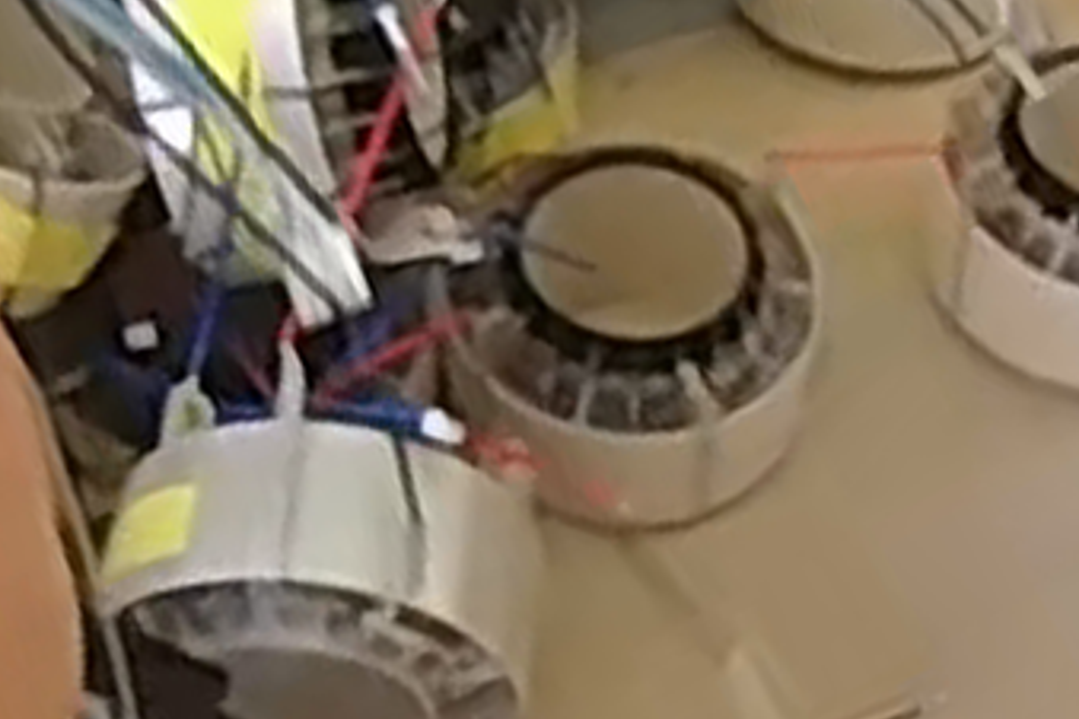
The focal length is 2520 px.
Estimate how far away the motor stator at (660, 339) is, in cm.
44.6
